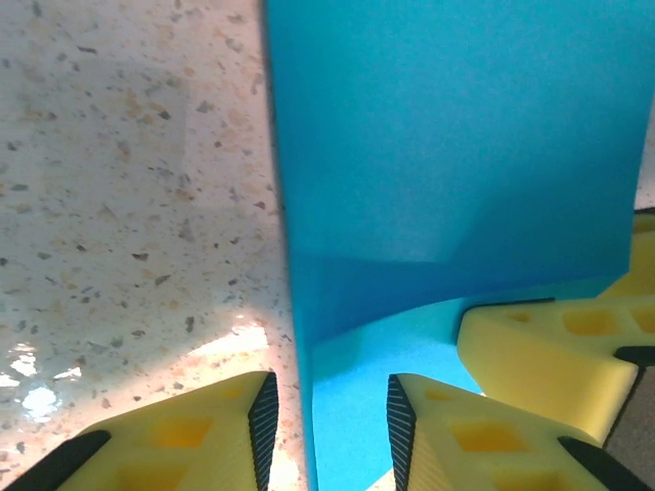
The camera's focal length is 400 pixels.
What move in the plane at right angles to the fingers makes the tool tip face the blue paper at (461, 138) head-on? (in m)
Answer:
Right: 0.038 m / up: 0.047 m.
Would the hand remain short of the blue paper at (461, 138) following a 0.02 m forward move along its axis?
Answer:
Yes.
